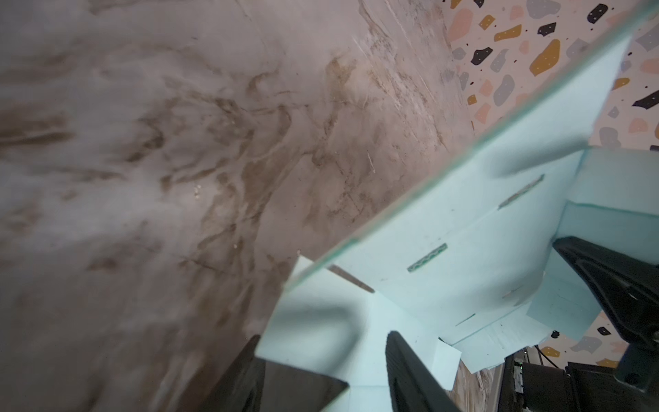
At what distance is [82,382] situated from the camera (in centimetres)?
6.8

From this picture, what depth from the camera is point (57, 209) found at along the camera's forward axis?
2.80 inches

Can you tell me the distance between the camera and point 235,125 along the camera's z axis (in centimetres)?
11.8

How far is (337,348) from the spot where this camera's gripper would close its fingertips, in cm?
1.1

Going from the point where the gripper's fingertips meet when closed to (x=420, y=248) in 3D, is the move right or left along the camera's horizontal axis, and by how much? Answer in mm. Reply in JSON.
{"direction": "right", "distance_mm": 40}

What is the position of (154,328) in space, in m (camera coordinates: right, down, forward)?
(-0.060, 0.037, 0.082)

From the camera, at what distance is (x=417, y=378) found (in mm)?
68

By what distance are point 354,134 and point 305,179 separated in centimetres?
7.3

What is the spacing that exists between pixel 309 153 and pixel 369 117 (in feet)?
0.316

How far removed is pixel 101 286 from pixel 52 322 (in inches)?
0.50

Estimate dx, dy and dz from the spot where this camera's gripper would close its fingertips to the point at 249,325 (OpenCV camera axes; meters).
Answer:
(-0.034, -0.005, 0.011)

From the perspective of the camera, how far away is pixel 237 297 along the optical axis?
10.3 centimetres

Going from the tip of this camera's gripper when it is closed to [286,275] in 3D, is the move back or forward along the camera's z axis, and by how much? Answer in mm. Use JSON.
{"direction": "forward", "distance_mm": 29}

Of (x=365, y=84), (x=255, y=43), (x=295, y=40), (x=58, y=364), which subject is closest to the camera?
(x=58, y=364)

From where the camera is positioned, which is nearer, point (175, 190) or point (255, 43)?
point (175, 190)

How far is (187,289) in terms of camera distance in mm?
91

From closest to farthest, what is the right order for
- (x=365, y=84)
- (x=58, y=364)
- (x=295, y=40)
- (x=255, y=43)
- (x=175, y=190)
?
(x=58, y=364) < (x=175, y=190) < (x=255, y=43) < (x=295, y=40) < (x=365, y=84)

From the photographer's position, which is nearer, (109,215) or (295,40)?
(109,215)

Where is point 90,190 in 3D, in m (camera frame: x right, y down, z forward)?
(-0.078, -0.008, 0.077)

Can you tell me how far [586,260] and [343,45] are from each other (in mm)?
225

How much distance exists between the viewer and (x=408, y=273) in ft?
0.357

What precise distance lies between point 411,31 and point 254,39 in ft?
1.056

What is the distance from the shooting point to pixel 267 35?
0.145 m

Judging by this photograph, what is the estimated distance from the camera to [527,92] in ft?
1.752

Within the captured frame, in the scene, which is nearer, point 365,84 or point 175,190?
point 175,190

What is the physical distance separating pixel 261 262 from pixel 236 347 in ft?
0.115

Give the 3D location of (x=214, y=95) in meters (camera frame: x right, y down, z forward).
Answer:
(-0.054, -0.055, 0.113)
